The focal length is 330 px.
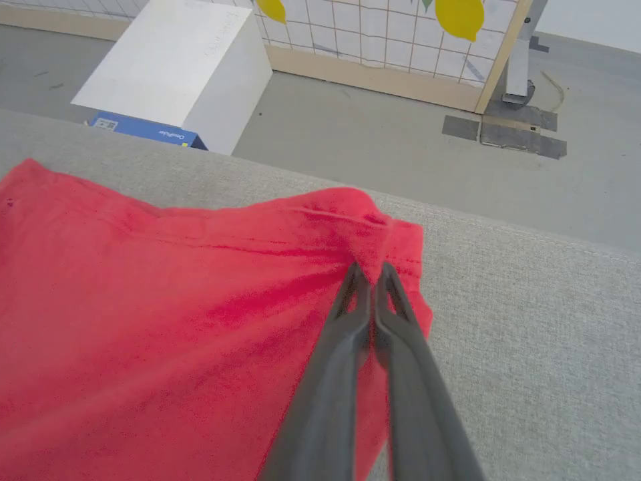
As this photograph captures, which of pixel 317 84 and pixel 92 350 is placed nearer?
pixel 92 350

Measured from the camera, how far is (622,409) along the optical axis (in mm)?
153

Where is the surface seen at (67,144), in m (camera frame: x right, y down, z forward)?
(-0.199, -0.076, 0.277)

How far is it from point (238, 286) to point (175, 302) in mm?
36

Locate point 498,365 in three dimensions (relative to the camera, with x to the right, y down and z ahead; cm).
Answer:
(9.6, 6.8, 16.8)

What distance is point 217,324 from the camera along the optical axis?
0.613 ft

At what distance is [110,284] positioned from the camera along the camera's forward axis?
20.8cm

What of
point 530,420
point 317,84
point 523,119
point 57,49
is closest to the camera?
point 530,420

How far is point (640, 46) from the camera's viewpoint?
57.4 cm

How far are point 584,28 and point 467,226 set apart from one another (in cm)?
71.2

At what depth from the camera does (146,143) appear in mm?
277

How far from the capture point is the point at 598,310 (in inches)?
6.97

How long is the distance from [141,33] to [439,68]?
22.24 inches

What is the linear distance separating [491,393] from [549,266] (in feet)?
0.300

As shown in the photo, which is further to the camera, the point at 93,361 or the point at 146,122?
the point at 146,122

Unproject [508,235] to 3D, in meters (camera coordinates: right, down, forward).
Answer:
(0.128, -0.003, 0.211)

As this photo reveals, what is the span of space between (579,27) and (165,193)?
0.827 metres

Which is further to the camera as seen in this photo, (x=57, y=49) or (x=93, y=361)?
(x=57, y=49)

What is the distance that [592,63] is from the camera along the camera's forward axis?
0.652 meters

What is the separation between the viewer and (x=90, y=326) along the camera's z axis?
0.643 ft

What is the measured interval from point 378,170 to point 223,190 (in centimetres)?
44.6

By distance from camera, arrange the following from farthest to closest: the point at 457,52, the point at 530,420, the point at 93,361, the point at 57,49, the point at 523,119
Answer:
1. the point at 57,49
2. the point at 523,119
3. the point at 457,52
4. the point at 93,361
5. the point at 530,420

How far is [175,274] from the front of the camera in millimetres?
204
